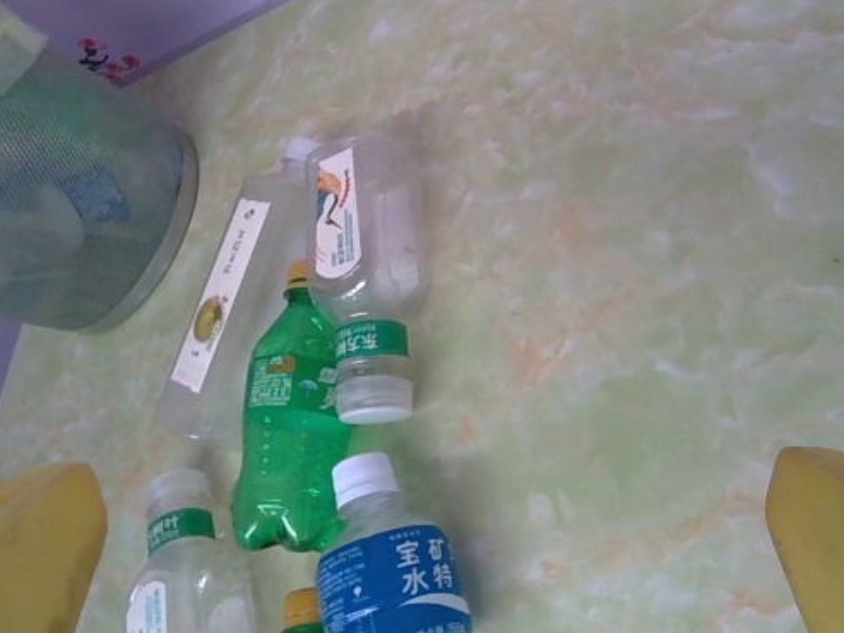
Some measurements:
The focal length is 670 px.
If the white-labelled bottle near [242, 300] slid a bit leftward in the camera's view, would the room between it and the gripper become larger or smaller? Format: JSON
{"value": "larger"}
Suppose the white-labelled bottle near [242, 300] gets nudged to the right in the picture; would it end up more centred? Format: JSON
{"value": "yes"}
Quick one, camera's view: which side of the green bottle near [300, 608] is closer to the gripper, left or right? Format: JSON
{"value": "right"}
